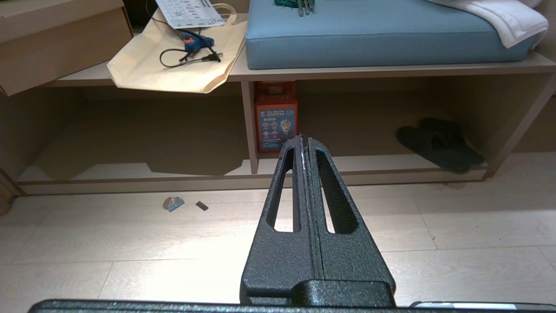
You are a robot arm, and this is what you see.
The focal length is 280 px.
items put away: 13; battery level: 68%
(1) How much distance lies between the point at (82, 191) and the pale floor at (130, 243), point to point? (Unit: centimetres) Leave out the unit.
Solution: 30.2
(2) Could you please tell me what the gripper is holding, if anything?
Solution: Nothing
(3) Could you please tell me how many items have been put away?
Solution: 13 items have been put away.
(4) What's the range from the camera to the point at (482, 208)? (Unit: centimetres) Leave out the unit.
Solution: 91.6
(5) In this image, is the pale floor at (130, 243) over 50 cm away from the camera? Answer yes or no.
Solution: yes
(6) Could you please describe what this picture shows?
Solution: A black gripper points over a pale floor towards a low wooden bench with open compartments, with a cushion, a cloth bag and a cardboard box on top and a pair of dark slippers underneath.
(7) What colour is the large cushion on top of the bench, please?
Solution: Blue
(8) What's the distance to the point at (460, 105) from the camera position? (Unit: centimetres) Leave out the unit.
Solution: 108.7
